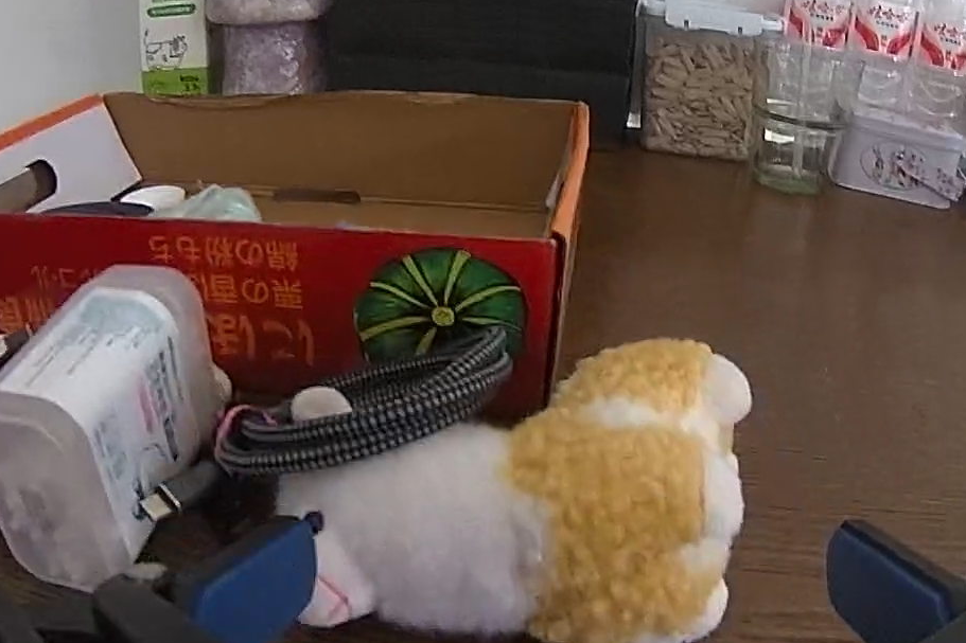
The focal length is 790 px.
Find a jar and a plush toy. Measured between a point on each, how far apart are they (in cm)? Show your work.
Jar: at (699, 49), depth ≈ 59.9 cm
Plush toy: at (586, 527), depth ≈ 16.6 cm
Gap in the image plane ≈ 28.9 cm
Depth gap = 59.9 - 16.6 = 43.3 cm
Straight-line distance = sqrt(gap in the image plane^2 + depth gap^2) = sqrt(28.9^2 + 43.3^2) = 52.1 cm
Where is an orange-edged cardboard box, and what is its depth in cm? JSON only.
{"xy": [463, 182], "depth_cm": 47.5}
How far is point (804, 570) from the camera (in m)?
0.23
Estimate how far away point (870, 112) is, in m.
0.59
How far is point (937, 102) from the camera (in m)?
0.65
